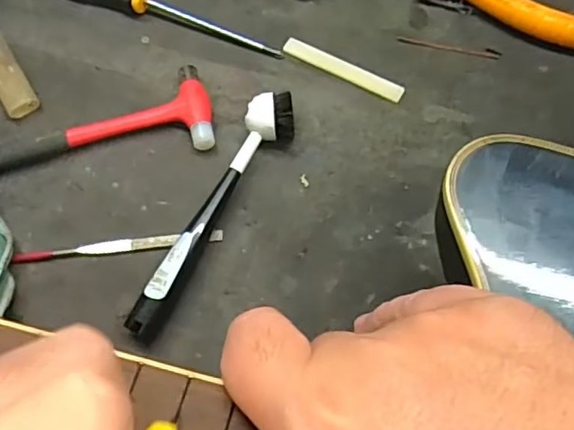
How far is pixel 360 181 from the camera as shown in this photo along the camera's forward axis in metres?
0.337

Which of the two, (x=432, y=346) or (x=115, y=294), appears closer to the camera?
(x=432, y=346)

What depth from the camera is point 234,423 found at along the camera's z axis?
0.188 m

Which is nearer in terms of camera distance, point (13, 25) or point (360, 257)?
point (360, 257)

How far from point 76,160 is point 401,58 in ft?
0.678

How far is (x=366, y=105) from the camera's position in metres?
0.357

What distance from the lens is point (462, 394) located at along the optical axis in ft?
0.495

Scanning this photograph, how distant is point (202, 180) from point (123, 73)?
0.095 m

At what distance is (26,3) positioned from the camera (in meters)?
0.402

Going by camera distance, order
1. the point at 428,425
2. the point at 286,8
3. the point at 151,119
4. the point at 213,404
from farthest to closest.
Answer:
1. the point at 286,8
2. the point at 151,119
3. the point at 213,404
4. the point at 428,425

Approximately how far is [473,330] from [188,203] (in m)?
0.207

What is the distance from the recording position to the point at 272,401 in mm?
167

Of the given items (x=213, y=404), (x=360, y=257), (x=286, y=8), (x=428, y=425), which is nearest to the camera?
(x=428, y=425)

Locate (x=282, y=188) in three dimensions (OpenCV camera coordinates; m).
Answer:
(-0.003, -0.015, 0.336)

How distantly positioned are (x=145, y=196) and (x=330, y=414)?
0.216 meters

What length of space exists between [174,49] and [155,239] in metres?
0.131

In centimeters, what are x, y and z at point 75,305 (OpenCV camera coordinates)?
(-11.3, 4.8, 32.1)

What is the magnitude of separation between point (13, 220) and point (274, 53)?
18.4 cm

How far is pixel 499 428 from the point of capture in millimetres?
143

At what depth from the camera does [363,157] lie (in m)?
0.343

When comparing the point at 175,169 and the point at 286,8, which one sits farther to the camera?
the point at 286,8

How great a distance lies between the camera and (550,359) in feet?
0.511

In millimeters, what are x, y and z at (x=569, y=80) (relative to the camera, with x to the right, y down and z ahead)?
(170, -81, 355)
